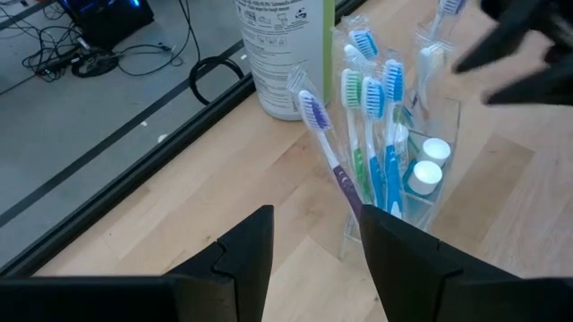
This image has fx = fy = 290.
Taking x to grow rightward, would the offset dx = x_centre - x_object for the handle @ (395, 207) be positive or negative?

negative

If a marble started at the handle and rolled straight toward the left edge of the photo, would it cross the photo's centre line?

yes

